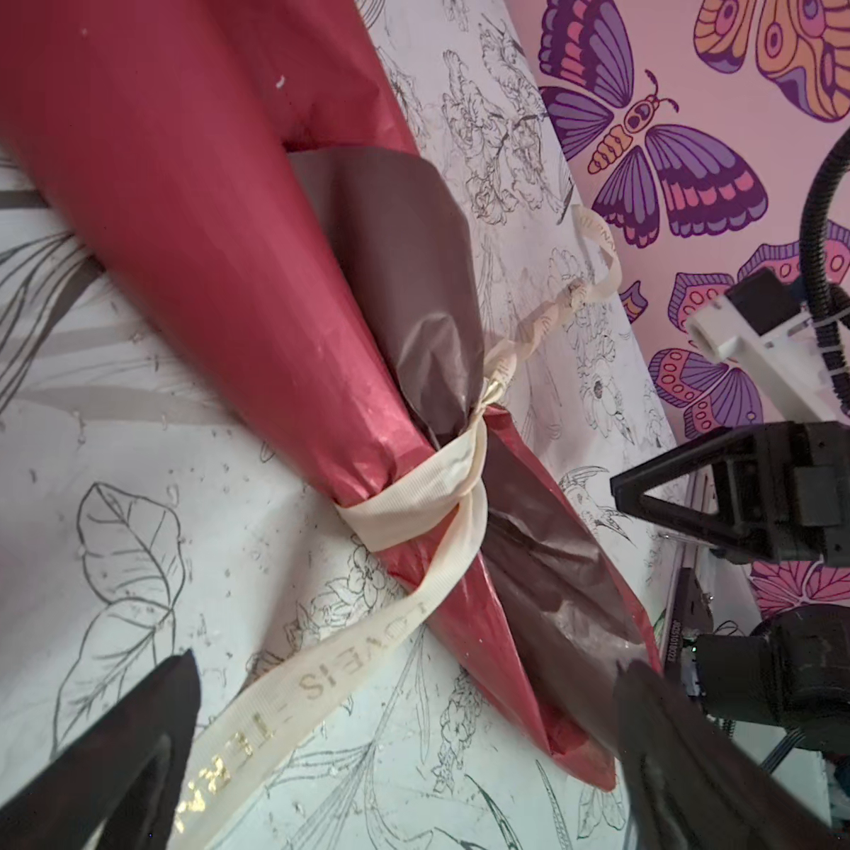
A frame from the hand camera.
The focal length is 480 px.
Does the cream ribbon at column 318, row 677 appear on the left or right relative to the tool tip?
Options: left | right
left
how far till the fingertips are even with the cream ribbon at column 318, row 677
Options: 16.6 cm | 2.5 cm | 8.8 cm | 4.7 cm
4.7 cm
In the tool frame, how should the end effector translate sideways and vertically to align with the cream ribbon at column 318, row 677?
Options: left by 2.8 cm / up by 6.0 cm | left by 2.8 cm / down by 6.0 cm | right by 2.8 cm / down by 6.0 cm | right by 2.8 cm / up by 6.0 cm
left by 2.8 cm / down by 6.0 cm
